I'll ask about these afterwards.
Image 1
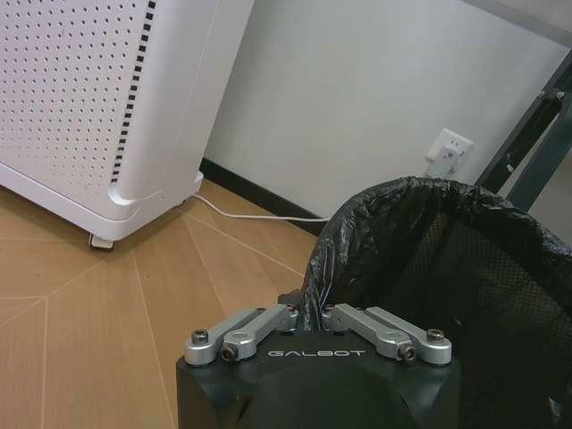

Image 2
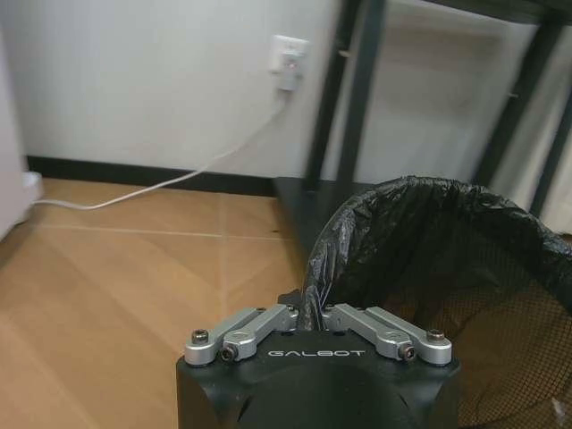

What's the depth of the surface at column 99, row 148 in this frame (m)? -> 0.905
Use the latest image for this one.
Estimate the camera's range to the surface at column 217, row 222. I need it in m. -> 0.884
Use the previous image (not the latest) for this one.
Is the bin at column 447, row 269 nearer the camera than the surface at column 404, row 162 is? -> Yes.
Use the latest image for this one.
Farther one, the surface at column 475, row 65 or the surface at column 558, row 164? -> surface at column 475, row 65
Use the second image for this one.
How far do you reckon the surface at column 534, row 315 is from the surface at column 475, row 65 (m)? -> 0.944
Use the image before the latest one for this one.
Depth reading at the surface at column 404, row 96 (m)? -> 0.880
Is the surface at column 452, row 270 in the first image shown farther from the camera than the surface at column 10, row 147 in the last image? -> No.
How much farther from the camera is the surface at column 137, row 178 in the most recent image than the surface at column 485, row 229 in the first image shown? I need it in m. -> 0.694
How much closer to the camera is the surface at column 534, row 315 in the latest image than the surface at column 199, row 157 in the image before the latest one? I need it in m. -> 0.555
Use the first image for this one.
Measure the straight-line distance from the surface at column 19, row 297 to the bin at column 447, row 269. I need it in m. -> 0.576
